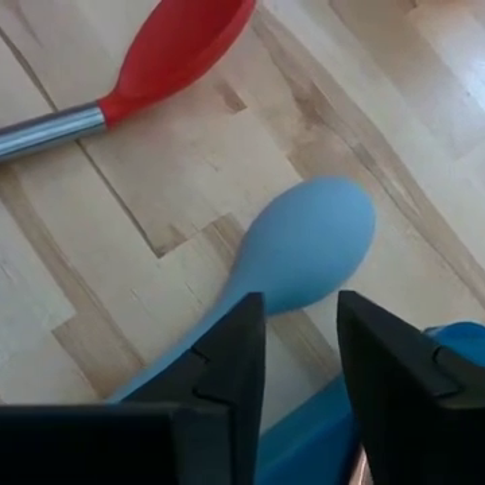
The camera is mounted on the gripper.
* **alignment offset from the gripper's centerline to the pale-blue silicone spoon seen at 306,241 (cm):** right: 0.9 and down: 2.3
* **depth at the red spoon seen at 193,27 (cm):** 21.1
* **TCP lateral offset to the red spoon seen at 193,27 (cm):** left: 4.7
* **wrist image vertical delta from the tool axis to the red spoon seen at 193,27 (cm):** up: 7.8
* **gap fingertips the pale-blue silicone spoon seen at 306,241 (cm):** 11.4
